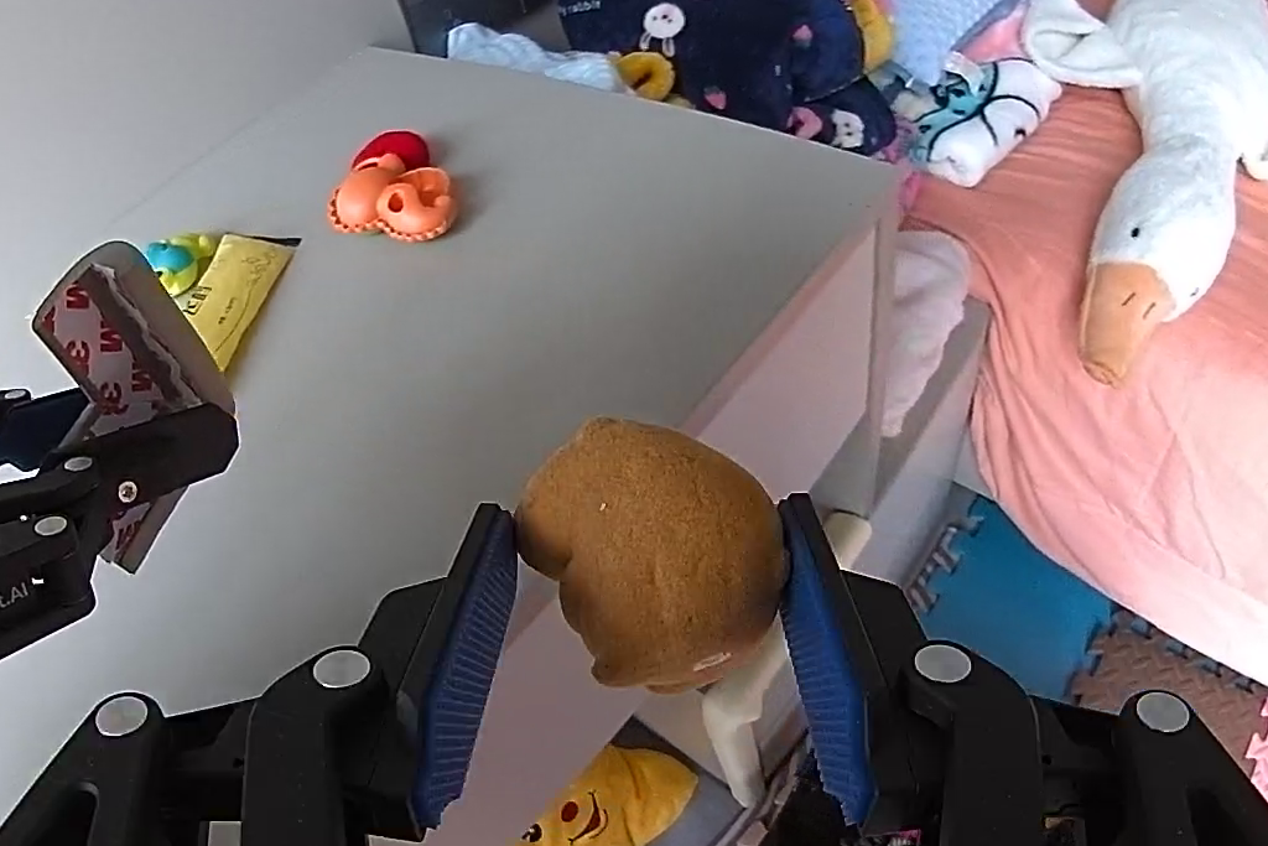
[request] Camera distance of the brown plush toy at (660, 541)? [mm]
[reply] 99 mm, roughly.
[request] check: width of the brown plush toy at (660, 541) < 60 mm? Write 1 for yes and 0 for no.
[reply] 1
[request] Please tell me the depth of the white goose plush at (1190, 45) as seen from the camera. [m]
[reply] About 0.688 m from the camera.
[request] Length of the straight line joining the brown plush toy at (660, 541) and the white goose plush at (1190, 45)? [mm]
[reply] Best guess: 954 mm.
